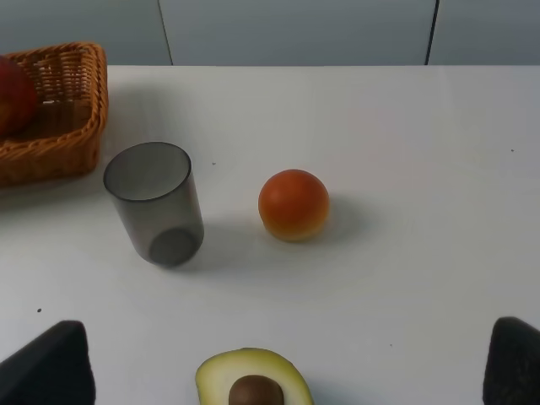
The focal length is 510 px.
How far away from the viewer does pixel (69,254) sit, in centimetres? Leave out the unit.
46.3
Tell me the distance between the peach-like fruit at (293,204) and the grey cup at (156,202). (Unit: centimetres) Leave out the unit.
11.7
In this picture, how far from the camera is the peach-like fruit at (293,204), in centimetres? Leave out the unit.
43.7
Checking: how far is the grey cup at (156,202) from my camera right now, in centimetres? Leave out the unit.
38.2
